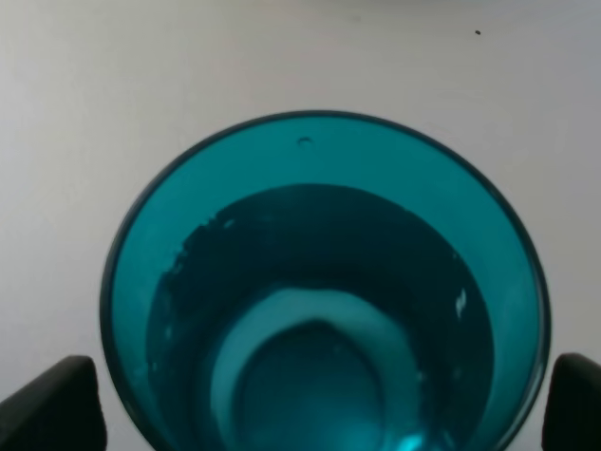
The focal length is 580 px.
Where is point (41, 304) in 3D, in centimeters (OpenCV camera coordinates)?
(-8.5, 2.6, 19.1)

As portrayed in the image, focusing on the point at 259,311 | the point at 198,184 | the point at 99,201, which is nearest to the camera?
the point at 198,184

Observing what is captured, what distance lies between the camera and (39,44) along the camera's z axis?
0.25 metres

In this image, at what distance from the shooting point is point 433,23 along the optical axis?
0.26m

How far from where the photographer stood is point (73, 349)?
7.25 inches

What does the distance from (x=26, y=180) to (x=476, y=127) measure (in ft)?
0.56

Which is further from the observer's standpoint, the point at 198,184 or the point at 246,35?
the point at 246,35

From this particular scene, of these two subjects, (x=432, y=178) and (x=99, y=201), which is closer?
(x=432, y=178)

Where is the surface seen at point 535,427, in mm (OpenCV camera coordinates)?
(70, 60, 174)

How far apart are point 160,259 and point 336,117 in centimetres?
4.2

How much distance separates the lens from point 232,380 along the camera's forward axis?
6.18 inches

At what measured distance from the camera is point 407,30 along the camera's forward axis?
253 mm

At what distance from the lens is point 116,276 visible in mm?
95

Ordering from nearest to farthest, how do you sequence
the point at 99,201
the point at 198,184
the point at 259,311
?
the point at 198,184, the point at 259,311, the point at 99,201

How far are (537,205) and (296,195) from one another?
12.4 centimetres

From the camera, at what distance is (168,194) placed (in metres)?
0.10

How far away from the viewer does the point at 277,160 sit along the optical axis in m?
0.11

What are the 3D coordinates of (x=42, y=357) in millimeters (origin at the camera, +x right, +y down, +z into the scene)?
(-81, 41, 183)

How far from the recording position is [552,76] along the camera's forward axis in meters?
0.24

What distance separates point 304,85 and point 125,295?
0.516ft

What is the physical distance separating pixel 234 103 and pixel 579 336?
0.494 feet

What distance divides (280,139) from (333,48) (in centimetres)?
15.1

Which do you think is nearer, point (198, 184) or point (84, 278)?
point (198, 184)
